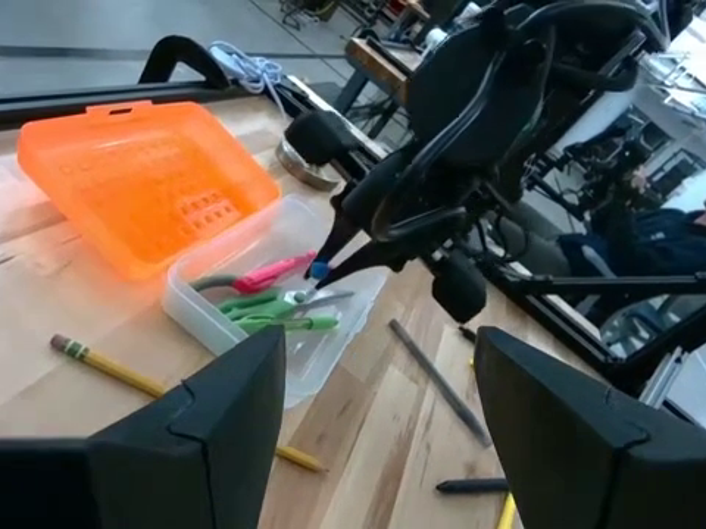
<question>If the pink pen at pixel (264, 276) is to end up where the slim yellow marker at pixel (68, 346) is now, must it go left or right in the camera view?</question>
<answer>Left</answer>
<question>If a flashlight at the pink pen at pixel (264, 276) were aimed straight at the slim yellow marker at pixel (68, 346), which way across the photo would its beam point, left or right?</question>
<answer>Left</answer>
<question>Suppose a leash fixed at the camera lets a toy go as far as the pink pen at pixel (264, 276) at most. Could the toy get to the slim yellow marker at pixel (68, 346)?</question>
<answer>Yes</answer>
